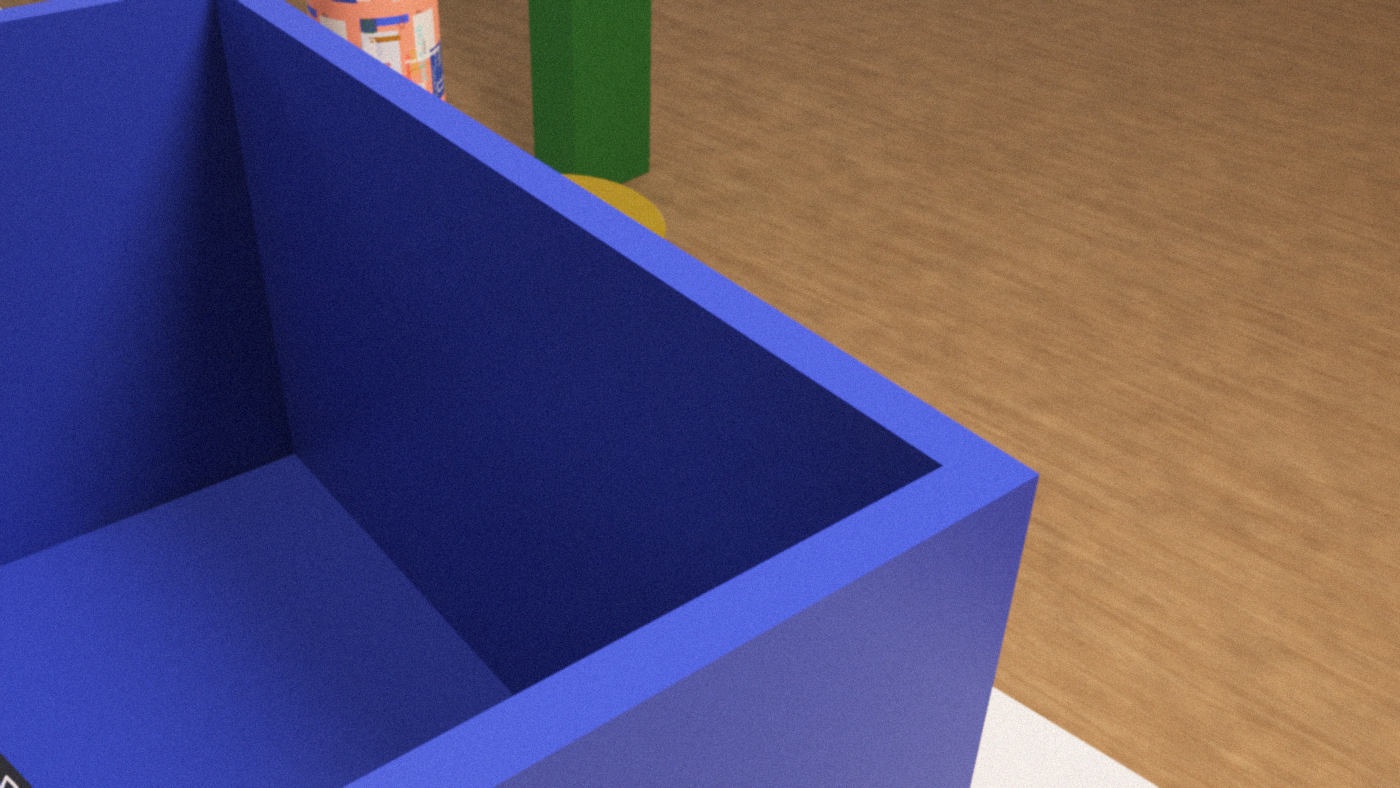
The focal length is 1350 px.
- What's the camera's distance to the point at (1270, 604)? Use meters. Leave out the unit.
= 1.74
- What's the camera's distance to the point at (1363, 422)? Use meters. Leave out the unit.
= 2.09
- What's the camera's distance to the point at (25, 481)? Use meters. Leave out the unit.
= 0.42
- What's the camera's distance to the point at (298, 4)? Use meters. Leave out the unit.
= 3.53
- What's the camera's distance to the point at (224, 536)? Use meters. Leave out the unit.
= 0.44
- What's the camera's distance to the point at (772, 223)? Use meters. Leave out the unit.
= 2.58
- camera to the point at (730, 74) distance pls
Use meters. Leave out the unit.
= 3.21
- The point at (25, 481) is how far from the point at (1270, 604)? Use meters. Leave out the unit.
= 1.65
